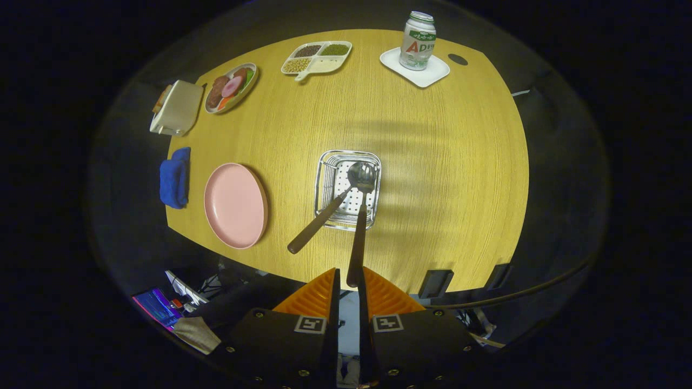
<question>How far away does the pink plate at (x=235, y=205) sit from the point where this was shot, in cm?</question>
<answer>Roughly 33.6 cm.</answer>
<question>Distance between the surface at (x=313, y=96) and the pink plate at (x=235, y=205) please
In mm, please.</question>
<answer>Straight line: 316 mm.</answer>
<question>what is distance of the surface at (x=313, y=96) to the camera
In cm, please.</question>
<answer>Somewhere near 29.5 cm.</answer>
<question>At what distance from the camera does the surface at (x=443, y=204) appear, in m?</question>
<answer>0.271 m.</answer>
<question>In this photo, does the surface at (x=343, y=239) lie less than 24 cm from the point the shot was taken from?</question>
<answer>No</answer>
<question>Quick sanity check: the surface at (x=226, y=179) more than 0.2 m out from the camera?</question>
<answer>Yes</answer>
